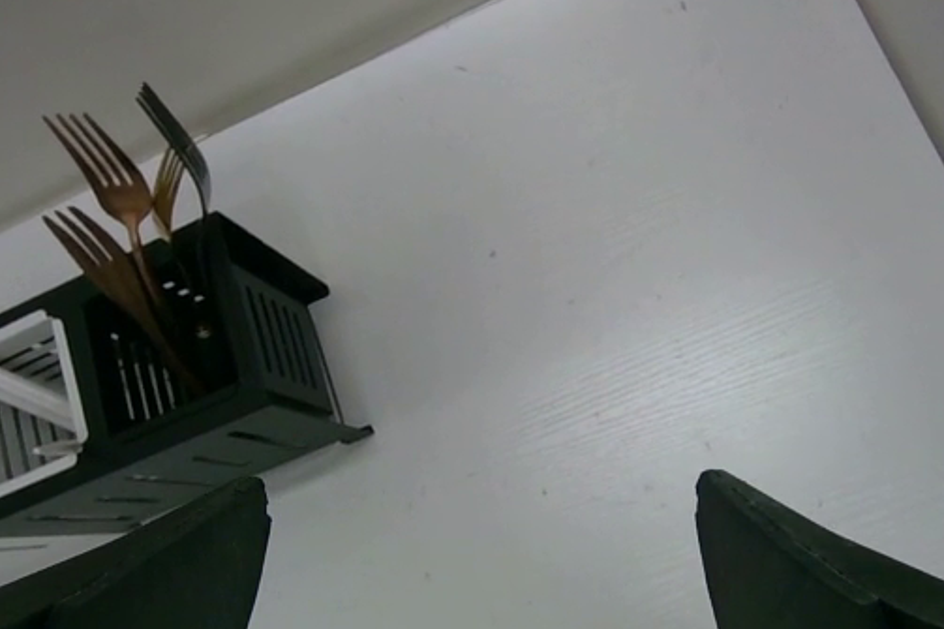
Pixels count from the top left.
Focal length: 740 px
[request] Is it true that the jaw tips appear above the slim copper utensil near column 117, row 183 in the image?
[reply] No
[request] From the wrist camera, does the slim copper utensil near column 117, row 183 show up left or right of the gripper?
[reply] Left
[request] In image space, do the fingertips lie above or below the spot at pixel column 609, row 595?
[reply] Above
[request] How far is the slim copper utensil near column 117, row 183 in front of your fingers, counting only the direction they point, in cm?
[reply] 22 centimetres
